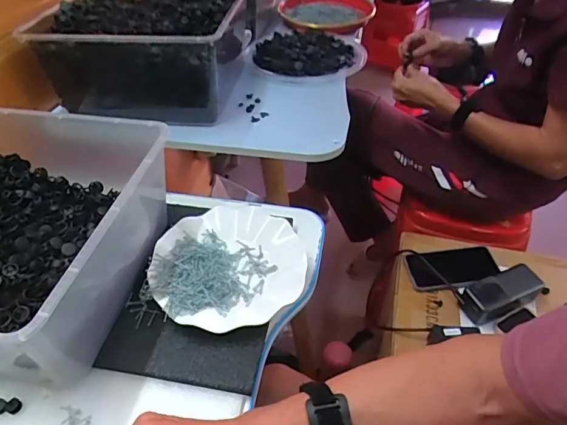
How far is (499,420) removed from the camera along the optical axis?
37.3 cm

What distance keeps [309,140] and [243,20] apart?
1.049 ft

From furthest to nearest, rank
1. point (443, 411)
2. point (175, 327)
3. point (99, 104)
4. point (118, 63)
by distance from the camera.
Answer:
point (99, 104) > point (118, 63) > point (175, 327) > point (443, 411)

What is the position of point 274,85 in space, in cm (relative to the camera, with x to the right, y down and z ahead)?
(-1.6, -22.9, 79.2)

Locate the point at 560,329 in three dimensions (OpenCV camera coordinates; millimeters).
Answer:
(207, 88, 328)

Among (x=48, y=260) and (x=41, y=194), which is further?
(x=41, y=194)

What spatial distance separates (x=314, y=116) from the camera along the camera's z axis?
733 millimetres

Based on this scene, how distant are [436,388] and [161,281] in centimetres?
30.9

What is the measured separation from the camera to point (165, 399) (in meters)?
0.450

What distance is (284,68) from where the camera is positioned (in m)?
0.829

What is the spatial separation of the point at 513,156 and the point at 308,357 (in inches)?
26.67

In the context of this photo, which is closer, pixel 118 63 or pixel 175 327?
pixel 175 327

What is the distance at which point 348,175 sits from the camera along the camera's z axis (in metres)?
1.123

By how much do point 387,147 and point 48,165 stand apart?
62.8 centimetres

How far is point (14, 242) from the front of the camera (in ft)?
1.773

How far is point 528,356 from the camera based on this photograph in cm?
33.9

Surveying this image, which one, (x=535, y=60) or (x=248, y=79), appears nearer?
(x=535, y=60)

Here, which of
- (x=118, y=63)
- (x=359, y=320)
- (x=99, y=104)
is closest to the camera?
(x=118, y=63)

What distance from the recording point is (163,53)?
625mm

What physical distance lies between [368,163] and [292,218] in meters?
0.517

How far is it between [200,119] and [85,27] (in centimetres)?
21.2

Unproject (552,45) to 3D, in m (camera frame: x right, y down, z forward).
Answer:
(0.402, -0.249, 0.656)

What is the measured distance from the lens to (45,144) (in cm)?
70.1
